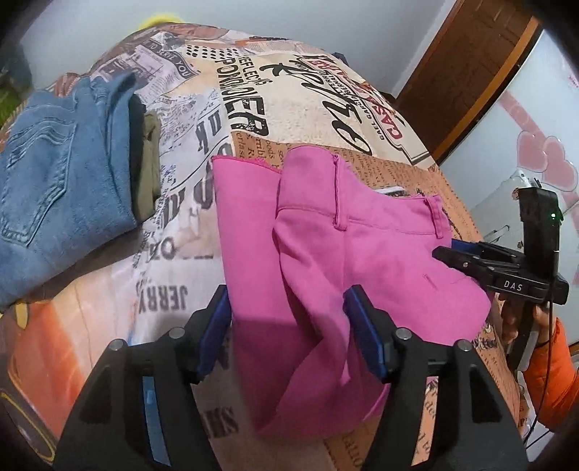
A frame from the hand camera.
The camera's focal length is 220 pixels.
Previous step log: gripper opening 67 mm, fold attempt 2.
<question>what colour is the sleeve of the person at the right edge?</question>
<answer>Orange</answer>
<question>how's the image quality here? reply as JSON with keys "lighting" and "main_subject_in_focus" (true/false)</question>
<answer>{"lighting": "bright", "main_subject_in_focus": true}</answer>
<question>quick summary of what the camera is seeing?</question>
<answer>A black gripper is over a bunched-up pink garment on a patterned bedspread, with folded clothes on the left and a second gripper held by a person on the right.</answer>
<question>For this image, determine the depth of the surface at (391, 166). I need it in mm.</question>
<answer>273</answer>
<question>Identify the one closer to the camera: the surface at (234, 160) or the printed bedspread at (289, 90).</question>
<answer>surface at (234, 160)</answer>
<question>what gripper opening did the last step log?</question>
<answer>67 mm</answer>
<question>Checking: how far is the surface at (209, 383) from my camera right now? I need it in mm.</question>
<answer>85</answer>
